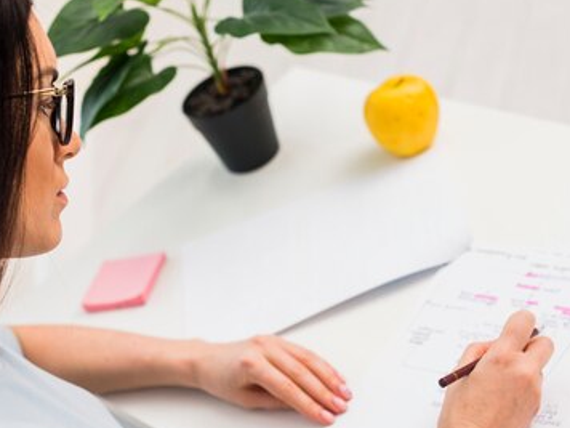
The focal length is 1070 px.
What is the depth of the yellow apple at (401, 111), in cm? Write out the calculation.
Opposite edges: (401, 74), (401, 159)
Physical span ≈ 10.9 cm
Span in pixels = 159 - 74 = 85 px
Distance = focal length · physical span / span in pixels = 1070 · 10.9 / 85 = 137.2 cm
